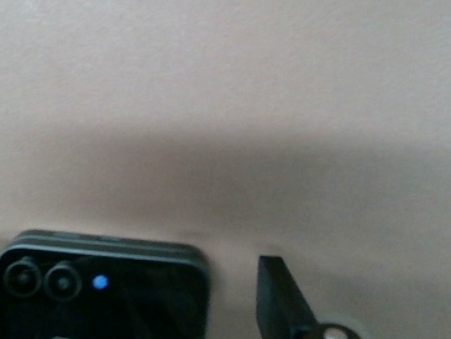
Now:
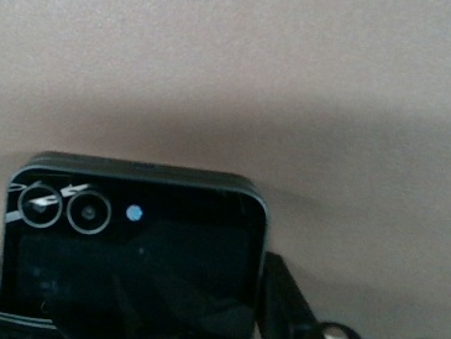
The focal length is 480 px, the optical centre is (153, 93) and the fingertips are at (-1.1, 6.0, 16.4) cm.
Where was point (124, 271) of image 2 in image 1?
[96, 324]
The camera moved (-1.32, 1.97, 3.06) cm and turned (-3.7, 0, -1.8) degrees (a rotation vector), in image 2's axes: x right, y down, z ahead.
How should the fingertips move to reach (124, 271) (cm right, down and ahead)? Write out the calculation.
Match in image 1: (96, 324)
Lens distortion: small
With the camera's turn undone = (96, 324) rotated by (3.7, 0, 1.8) degrees = (91, 285)
Parallax in x = 91 - 124 = -33 px
Pixels from centre = 91 - 153 = -62 px
Depth = (focal length * move right - pixels from centre * move ahead) / parallax = (480 * (-1.32) - (-62) * 3.06) / (-33) = (-633.6 - (-189.72)) / (-33) = -443.88 / (-33) = 13.5 cm
Right of the camera = (x - centre x) * depth / focal length = (124 - 153) * 13.5 / 480 = -0.8 cm
Down from the camera = (y - centre y) * depth / focal length = (271 - 93) * 13.5 / 480 = 5.0 cm
From the fingertips = (right, down, depth) - fingertips = (-0.8, 5.0, 13.5) - (-1.1, 6.0, 16.4) = (0.3, -1.0, -2.9) cm
Between the fingers? maybe
